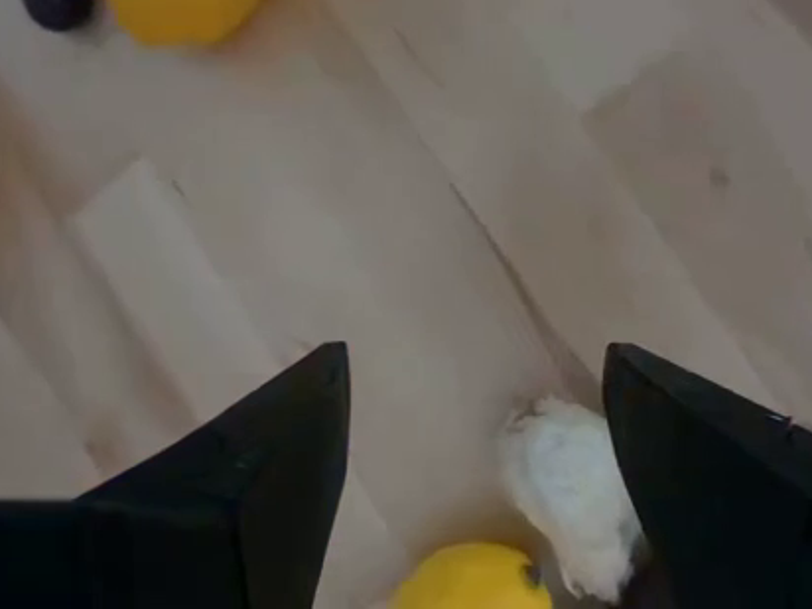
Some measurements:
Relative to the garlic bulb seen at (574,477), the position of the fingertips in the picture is higher.
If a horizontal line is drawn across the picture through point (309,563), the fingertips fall above it.
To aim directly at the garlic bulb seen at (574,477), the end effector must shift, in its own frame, down.
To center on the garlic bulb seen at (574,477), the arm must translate right.
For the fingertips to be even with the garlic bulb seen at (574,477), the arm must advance 6.0 centimetres.
